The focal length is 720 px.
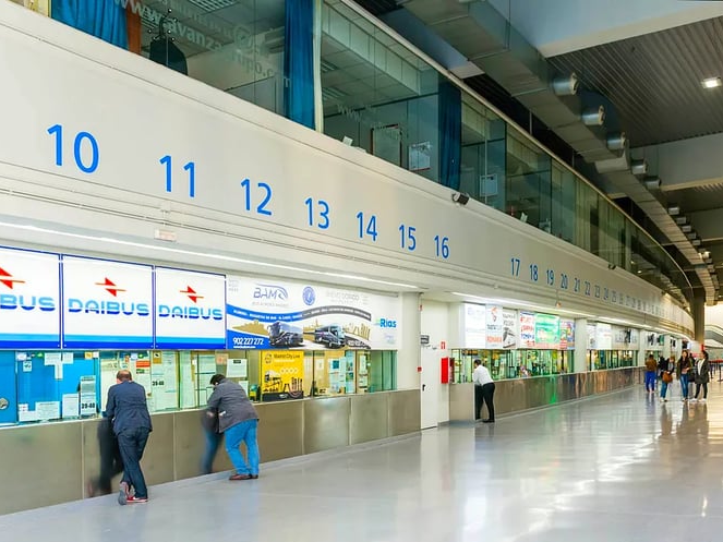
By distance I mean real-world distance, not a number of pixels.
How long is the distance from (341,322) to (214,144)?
13.8 ft

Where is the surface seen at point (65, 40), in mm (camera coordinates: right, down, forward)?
(-2703, -2104, 6611)

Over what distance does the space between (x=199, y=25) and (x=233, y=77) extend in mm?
763

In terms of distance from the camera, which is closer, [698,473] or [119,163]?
[119,163]

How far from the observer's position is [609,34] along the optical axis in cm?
1143

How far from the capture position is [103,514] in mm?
6986

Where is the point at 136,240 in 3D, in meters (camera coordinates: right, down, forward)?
(-2.30, -0.31, 7.39)

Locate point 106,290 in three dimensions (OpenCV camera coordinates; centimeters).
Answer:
(-282, 22, 799)

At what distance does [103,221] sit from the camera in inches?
271

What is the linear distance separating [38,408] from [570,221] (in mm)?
16529

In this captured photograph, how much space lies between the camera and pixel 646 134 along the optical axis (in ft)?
66.6

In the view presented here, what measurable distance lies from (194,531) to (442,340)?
32.5 ft

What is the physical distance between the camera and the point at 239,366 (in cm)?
974

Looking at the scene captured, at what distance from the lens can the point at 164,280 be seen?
8693 mm

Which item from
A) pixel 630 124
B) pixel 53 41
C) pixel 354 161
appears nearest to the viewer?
pixel 53 41

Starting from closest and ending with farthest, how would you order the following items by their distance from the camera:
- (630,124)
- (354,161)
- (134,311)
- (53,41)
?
(53,41) → (134,311) → (354,161) → (630,124)

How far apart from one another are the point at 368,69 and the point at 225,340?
16.0 ft

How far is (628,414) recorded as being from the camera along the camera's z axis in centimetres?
1718

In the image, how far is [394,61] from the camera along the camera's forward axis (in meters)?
11.9

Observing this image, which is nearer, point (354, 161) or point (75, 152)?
point (75, 152)

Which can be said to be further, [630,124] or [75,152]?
[630,124]

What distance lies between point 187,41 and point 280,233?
2.52m

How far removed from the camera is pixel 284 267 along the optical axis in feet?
31.7
